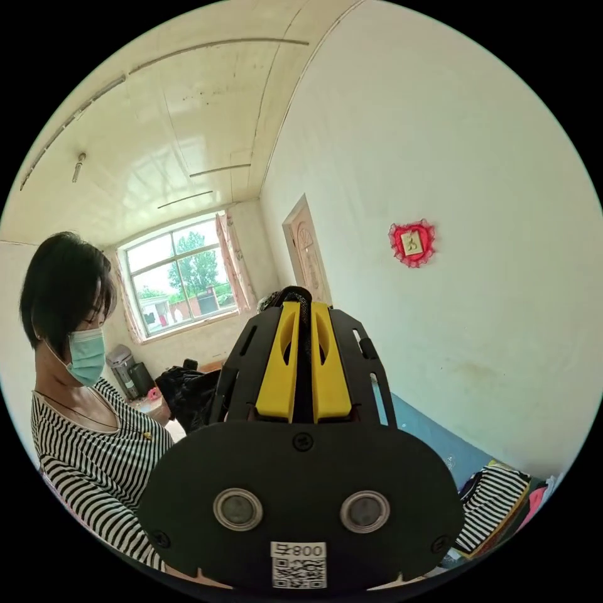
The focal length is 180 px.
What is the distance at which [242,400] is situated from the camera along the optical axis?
6.2cm

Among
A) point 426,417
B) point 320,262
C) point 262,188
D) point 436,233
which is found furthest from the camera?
point 262,188

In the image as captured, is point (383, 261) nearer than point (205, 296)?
Yes

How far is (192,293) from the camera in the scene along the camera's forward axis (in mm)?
3228

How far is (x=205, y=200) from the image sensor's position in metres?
2.581

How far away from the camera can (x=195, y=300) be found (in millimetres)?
3268

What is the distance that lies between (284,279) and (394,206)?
99.60 inches

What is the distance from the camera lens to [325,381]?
0.230ft

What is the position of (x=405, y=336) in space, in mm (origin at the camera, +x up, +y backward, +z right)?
(-167, -936, 633)

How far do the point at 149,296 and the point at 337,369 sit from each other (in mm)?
4302

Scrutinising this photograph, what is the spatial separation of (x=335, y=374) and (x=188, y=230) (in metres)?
4.060

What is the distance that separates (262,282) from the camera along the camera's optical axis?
3.490m

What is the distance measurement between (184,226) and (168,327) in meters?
2.148

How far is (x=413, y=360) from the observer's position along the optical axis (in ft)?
2.970

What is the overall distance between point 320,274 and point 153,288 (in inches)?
135.90

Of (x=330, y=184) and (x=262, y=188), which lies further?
(x=262, y=188)

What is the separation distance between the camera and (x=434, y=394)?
2.490 ft

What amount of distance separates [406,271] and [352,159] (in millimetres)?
770

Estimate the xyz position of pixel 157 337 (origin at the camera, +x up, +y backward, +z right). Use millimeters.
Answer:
(-607, -2943, -2954)

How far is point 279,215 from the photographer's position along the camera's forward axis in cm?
243.7

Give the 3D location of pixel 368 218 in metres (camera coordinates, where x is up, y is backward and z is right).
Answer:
(0.542, -0.945, 0.419)

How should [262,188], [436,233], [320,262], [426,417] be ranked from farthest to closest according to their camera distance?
[262,188]
[320,262]
[426,417]
[436,233]

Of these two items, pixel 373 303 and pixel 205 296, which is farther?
pixel 205 296
